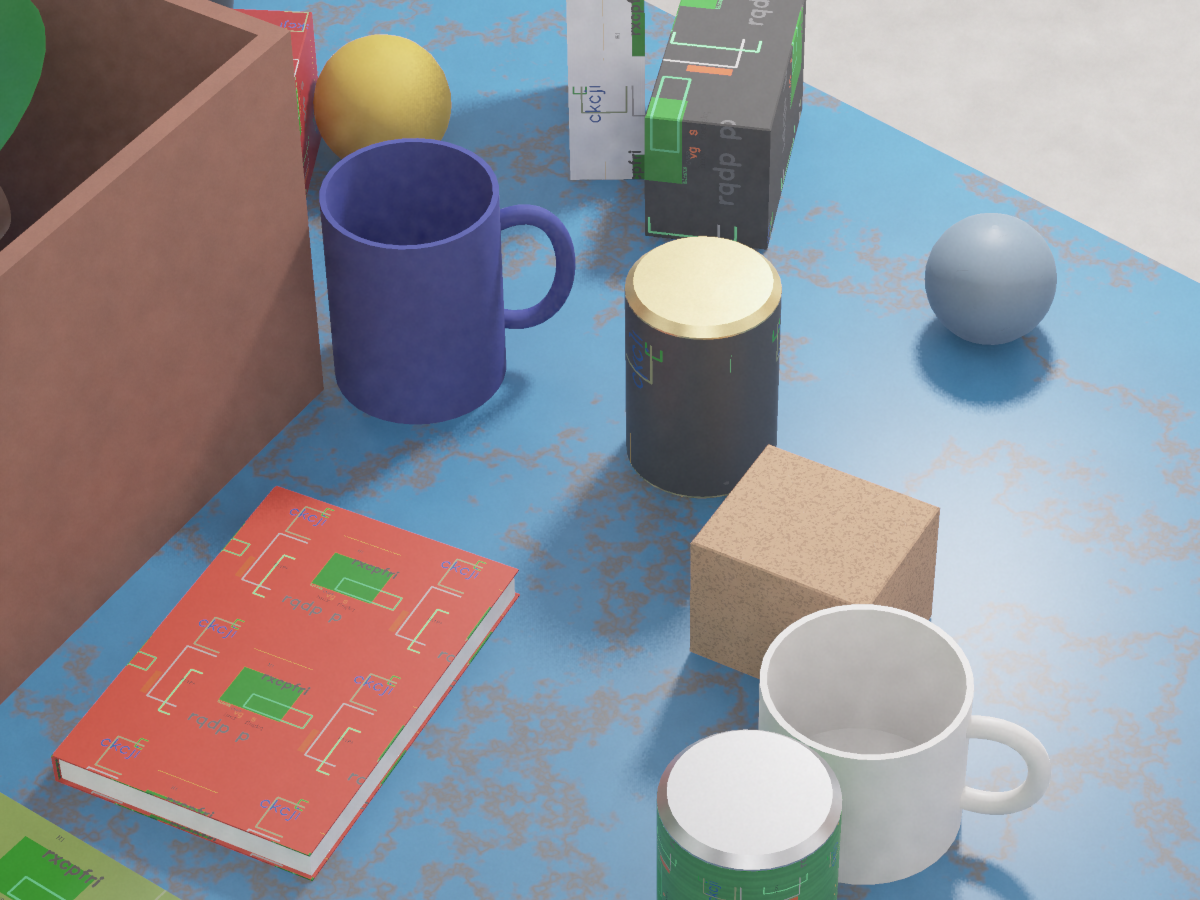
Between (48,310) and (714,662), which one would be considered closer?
(48,310)

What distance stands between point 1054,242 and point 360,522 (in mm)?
422

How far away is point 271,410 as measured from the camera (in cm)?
160.1

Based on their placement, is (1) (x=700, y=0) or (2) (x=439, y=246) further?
(1) (x=700, y=0)

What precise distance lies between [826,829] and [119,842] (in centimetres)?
33.2

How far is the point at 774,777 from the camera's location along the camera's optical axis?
1.296 metres

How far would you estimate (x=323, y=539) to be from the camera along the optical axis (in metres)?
1.534

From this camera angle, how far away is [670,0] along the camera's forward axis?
326.4 centimetres

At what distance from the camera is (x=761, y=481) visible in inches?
58.29

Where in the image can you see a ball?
(990, 278)

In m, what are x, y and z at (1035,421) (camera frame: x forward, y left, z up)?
(1.614, -0.217, 0.014)

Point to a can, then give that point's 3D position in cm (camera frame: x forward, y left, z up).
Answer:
(701,364), at (151.3, -4.7, 4.0)

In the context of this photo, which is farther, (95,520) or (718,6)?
(718,6)

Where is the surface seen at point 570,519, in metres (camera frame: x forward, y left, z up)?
(1.567, 0.014, -0.034)

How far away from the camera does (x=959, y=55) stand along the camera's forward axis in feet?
10.460

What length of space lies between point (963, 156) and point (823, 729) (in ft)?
5.512

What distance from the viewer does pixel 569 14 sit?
66.47 inches

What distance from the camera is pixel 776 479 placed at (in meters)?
1.481

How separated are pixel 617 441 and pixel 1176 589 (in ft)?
0.930
